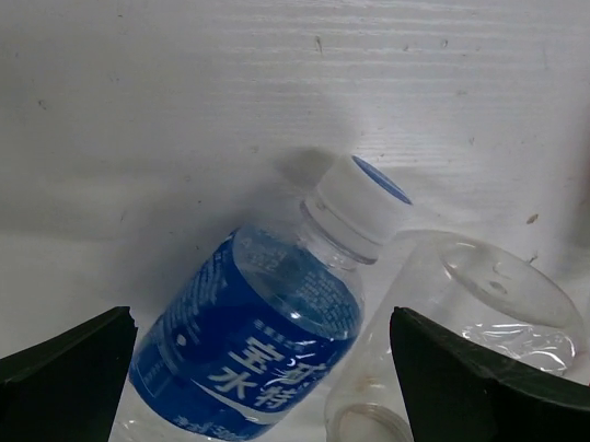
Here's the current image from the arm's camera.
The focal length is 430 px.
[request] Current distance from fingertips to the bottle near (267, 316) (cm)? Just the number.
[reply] 1.8
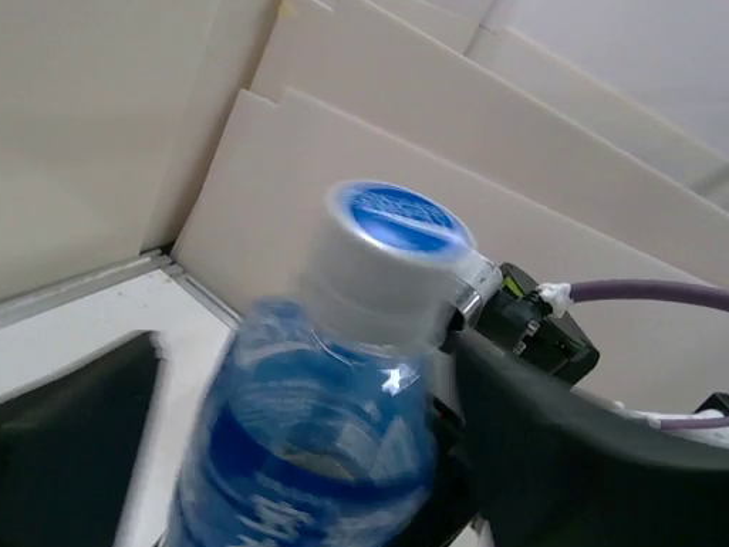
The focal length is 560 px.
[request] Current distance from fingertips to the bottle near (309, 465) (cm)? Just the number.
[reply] 4.9
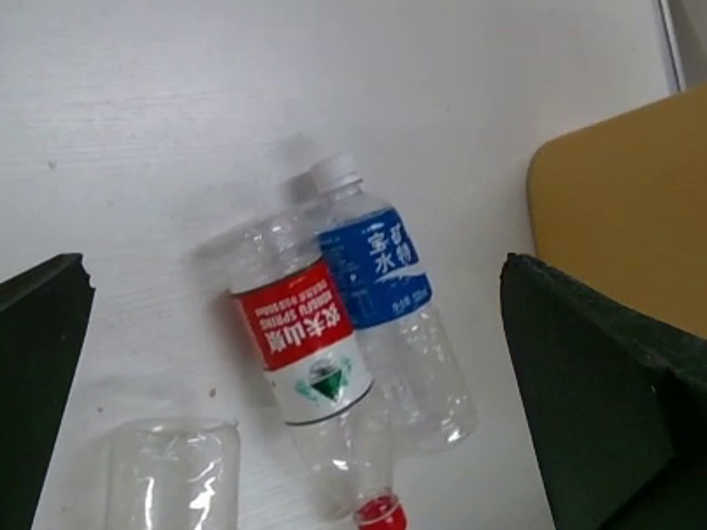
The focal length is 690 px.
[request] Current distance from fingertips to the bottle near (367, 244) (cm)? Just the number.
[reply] 29.8
